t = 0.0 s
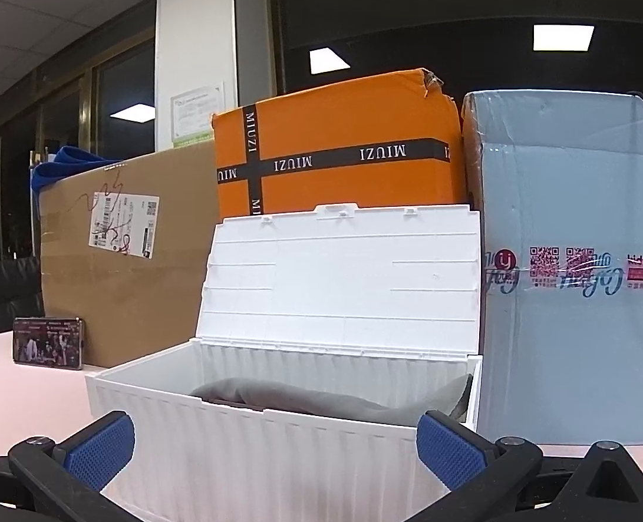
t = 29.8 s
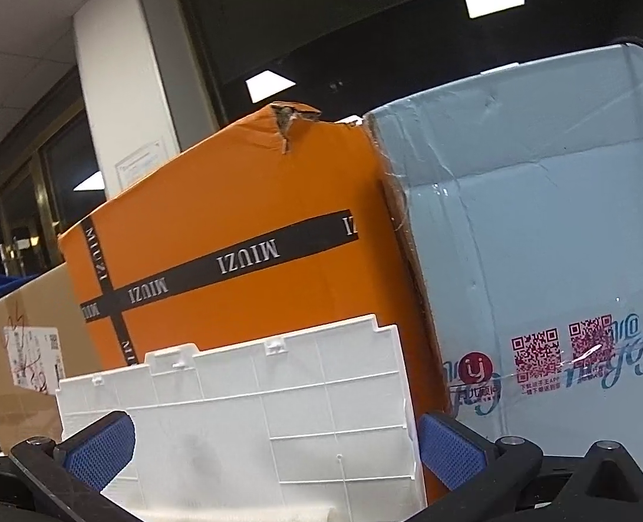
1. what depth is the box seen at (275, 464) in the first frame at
~18.4 cm
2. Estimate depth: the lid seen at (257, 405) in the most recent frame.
~15.4 cm
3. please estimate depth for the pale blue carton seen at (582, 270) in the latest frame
~18.1 cm
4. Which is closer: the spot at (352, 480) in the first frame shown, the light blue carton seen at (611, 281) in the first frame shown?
the spot at (352, 480) in the first frame shown
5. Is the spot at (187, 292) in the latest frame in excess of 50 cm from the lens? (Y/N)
N
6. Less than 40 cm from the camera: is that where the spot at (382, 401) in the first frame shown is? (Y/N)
Y
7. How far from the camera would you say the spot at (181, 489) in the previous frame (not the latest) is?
~20.8 cm
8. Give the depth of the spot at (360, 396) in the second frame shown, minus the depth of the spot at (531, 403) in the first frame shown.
-16.8 cm
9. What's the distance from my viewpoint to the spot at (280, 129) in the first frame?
~35.8 cm
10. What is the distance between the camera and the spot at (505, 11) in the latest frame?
~296.8 cm
